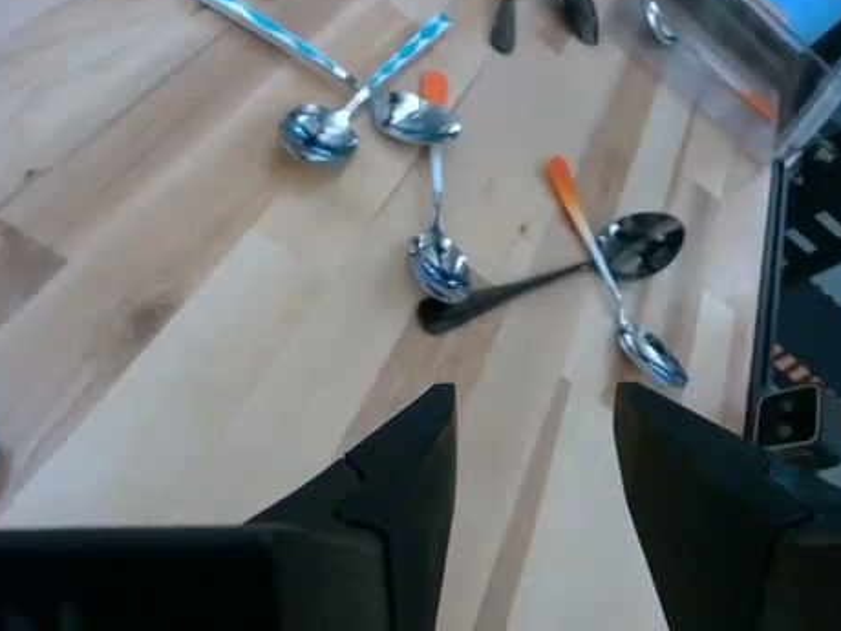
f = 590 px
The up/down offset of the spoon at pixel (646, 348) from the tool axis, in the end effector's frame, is 9.3 centimeters down.
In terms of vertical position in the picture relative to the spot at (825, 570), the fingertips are further up.
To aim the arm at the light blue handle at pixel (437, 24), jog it 4.2 centimeters left and 9.9 centimeters up.
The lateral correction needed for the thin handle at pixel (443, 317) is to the left.
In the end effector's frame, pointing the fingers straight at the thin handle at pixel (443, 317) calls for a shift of 3.2 centimeters left and 5.5 centimeters down.
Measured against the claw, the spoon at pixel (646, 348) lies right.
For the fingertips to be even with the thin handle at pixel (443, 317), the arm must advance 19.4 centimeters.
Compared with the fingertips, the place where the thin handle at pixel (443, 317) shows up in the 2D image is higher.
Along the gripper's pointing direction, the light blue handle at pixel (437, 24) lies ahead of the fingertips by 34.2 centimeters.
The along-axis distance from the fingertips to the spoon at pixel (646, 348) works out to 24.0 centimeters.
